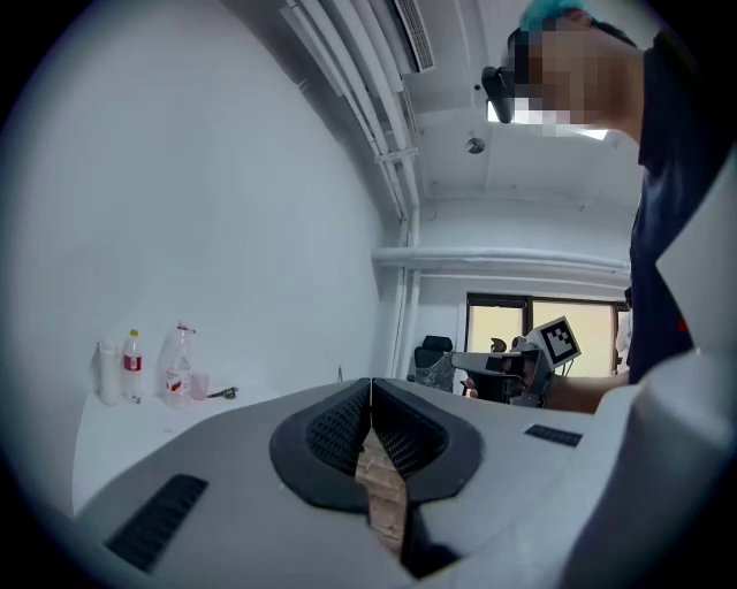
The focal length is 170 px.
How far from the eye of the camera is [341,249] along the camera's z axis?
4.966 feet

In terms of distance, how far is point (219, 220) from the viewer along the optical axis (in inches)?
22.92

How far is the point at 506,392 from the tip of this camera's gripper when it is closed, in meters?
0.23

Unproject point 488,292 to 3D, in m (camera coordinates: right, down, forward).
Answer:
(1.580, -0.005, 2.055)

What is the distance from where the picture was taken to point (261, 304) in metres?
0.83

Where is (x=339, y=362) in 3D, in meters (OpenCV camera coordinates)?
(-0.289, 0.653, 1.540)

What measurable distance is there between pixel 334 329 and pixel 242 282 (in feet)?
2.90

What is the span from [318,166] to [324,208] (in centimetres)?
34.1

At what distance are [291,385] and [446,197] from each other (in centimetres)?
291.9

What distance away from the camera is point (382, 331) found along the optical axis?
231.8 cm

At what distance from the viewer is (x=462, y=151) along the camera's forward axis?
170.9 centimetres

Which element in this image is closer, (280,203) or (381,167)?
(280,203)

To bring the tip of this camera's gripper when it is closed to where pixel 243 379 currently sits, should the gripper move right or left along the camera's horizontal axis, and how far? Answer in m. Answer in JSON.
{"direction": "left", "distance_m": 0.647}

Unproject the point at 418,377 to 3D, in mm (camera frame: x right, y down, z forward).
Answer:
(550, 968, 1826)

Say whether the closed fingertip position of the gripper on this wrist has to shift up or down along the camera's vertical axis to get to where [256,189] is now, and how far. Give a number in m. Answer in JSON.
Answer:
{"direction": "up", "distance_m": 0.592}

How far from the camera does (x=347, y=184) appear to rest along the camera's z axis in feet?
4.96

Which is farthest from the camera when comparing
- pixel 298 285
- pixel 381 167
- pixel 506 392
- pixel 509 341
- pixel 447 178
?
pixel 447 178

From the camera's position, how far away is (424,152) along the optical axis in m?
1.86

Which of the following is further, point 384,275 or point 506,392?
point 384,275

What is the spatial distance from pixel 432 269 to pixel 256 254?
2.05 m

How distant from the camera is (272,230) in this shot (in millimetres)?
857

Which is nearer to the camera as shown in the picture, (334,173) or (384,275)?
(334,173)

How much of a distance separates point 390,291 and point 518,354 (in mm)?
2235

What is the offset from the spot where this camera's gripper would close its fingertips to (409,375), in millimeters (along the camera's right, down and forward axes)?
(392, 792, 1545)

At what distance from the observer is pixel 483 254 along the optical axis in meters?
1.63

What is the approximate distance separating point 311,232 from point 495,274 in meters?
2.23

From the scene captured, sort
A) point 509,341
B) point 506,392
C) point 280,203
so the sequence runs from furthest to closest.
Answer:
1. point 509,341
2. point 280,203
3. point 506,392
